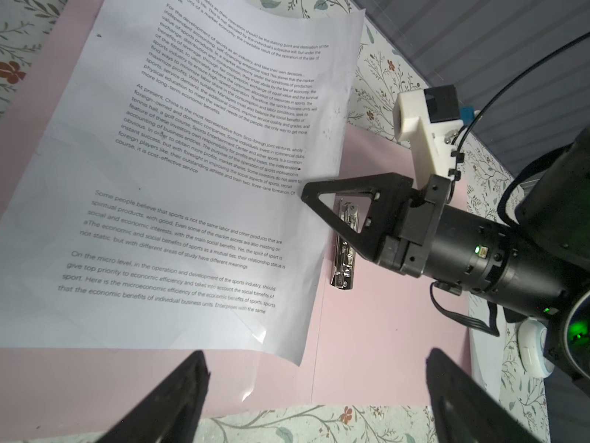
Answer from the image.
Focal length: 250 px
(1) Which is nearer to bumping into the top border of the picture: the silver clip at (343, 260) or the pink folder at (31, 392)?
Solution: The silver clip
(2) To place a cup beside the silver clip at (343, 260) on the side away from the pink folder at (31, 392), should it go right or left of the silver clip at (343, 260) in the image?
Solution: Right
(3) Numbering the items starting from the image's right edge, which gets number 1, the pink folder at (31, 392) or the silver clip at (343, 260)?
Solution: The silver clip
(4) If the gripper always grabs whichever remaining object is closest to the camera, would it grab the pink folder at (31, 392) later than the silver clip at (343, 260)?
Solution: No
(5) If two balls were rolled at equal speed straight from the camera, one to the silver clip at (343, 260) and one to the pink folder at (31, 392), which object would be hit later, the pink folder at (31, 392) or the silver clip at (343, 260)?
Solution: The silver clip
